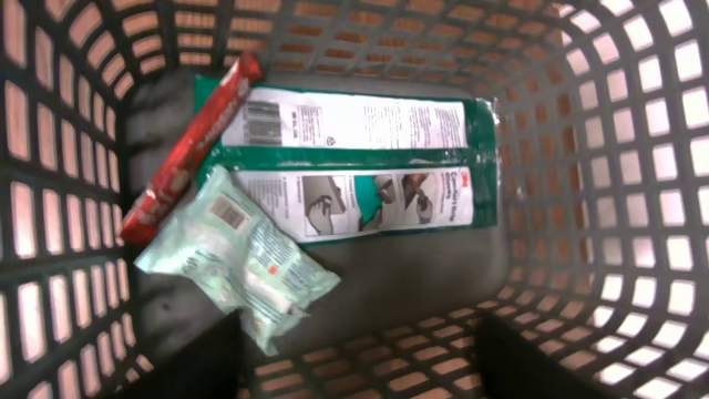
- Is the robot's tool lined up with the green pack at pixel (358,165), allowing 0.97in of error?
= nope
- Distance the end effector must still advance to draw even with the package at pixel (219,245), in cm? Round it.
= 14
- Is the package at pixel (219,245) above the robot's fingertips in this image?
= yep
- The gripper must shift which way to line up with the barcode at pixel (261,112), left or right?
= left
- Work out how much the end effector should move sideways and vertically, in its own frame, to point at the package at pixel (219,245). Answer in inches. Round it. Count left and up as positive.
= +4, -3
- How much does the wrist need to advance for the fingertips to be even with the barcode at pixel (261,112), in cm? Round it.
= 23
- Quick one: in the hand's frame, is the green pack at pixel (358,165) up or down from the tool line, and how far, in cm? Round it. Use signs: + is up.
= -4
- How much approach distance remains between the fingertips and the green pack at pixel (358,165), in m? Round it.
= 0.24
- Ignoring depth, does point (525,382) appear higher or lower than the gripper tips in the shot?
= lower
